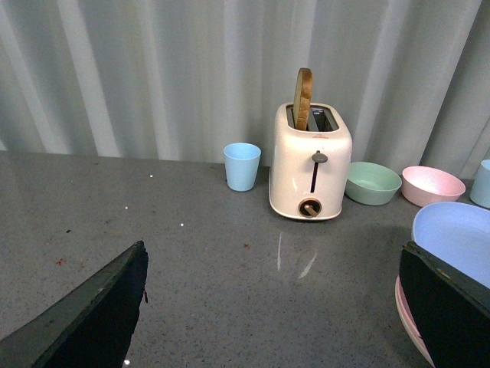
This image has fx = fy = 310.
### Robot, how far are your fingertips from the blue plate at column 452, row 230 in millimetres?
409 millimetres

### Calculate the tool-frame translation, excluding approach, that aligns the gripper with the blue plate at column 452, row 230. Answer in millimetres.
right 270 millimetres and down 183 millimetres

